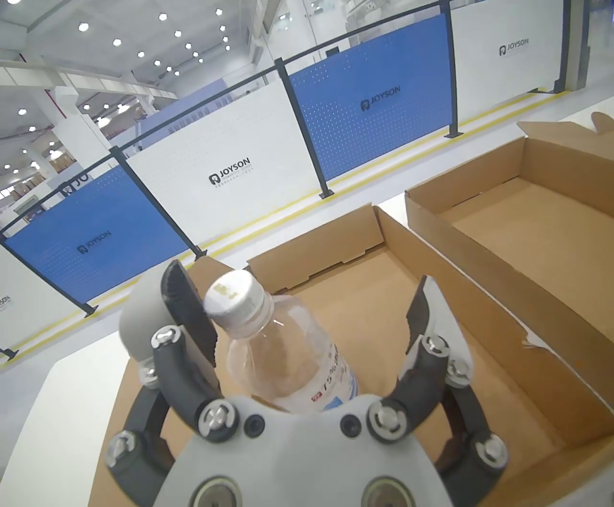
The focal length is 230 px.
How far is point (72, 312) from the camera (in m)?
2.580
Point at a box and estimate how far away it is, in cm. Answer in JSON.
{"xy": [357, 270], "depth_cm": 34.2}
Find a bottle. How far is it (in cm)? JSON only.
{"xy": [282, 356], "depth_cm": 13.1}
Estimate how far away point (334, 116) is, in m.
2.006
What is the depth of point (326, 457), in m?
0.052
